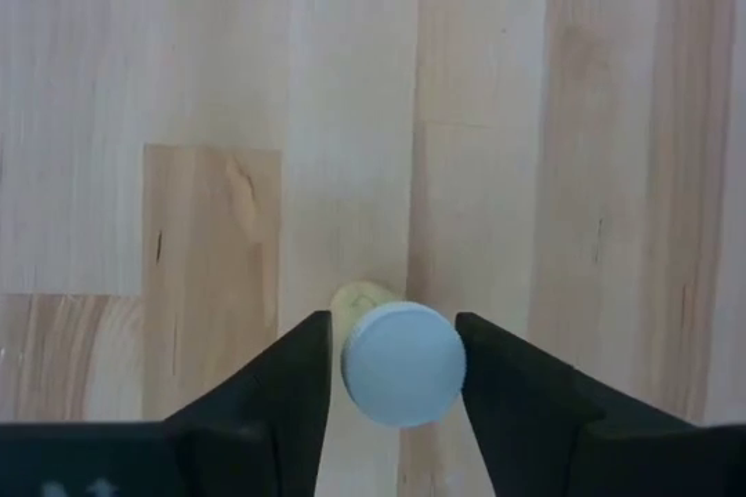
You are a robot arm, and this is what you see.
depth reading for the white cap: 3 inches
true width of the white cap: 1 inch
